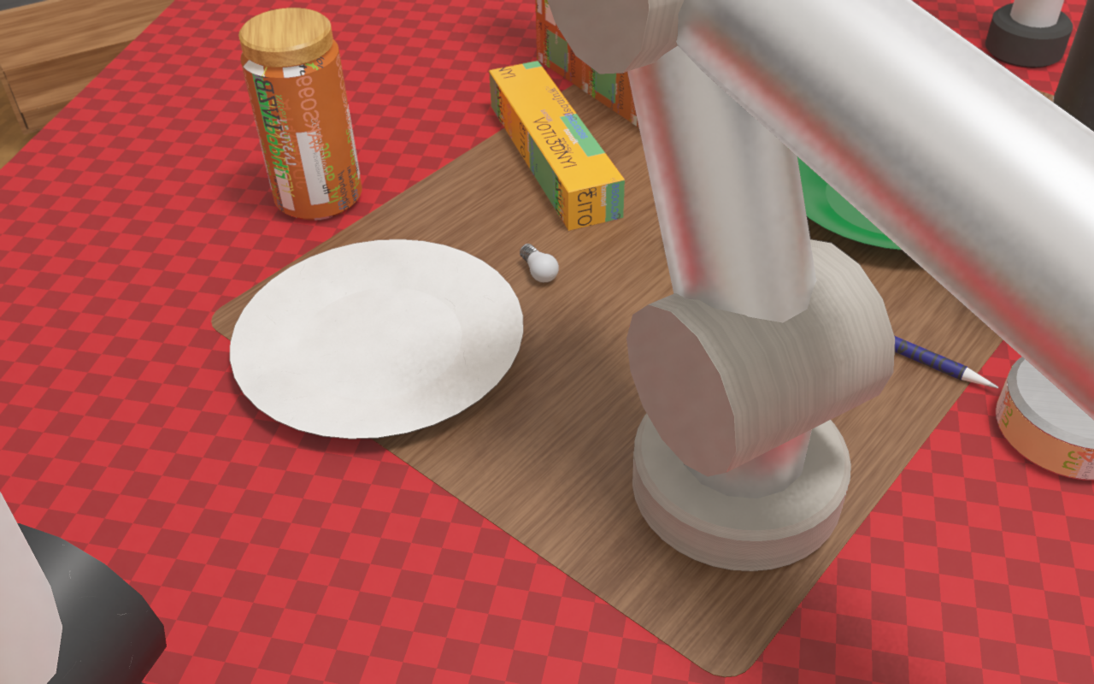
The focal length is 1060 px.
**Which one is closer to the lens, point [685, 243] or the bulb at [539, 263], in this image?
(a) the bulb at [539, 263]
(b) point [685, 243]**
b

**How far from the jar at [301, 112] is the plate at [376, 339]?
(a) 0.386 m
(b) 0.844 m
(c) 0.177 m
(d) 0.081 m**
c

**From where the camera stands, is the box at [556, 146] or the plate at [376, 339] closer?
(a) the plate
(b) the box**
a

**Which has the larger depth value, the jar at [301, 112] or point [247, 116]?
(a) the jar at [301, 112]
(b) point [247, 116]**
b

**what is distance of point [514, 33] to the camera
(a) 1.046 m
(b) 0.604 m**
a

**Estimate, in the real 3D scene, the distance from the bulb at [539, 263] to the box at [556, 146].
(a) 0.125 m
(b) 0.071 m**
a

**Which of the two, point [1073, 392] or point [258, 108], is further from the camera?
(a) point [1073, 392]
(b) point [258, 108]**
b

**How far is it from point [1073, 392] over to point [465, 319]?
(a) 0.447 m
(b) 0.722 m
(c) 0.172 m
(d) 0.277 m**
a

